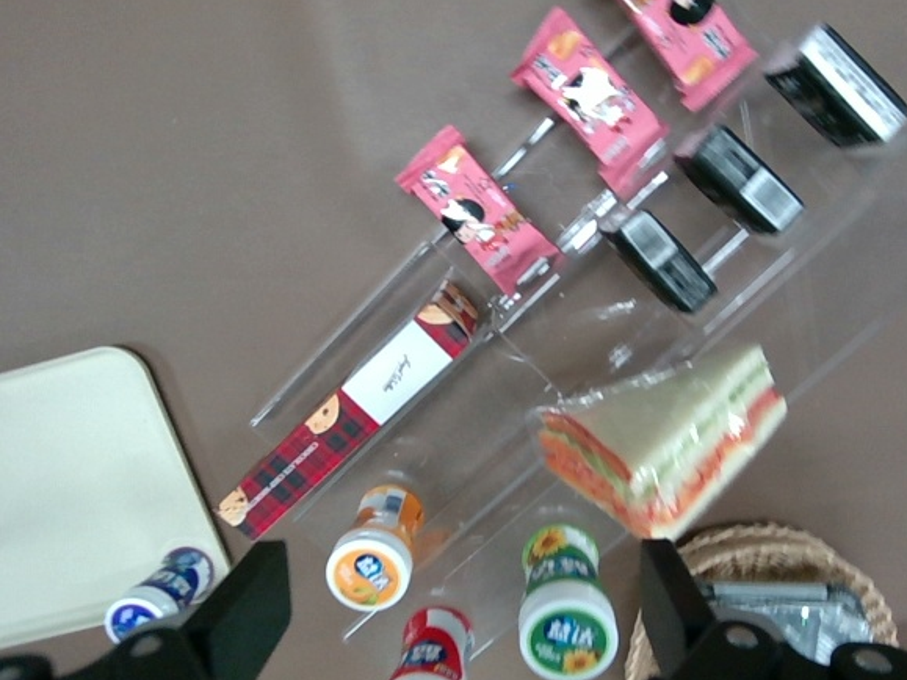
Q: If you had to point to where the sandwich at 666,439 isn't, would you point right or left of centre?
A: Left.
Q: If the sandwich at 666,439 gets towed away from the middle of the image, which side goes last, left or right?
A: Left.
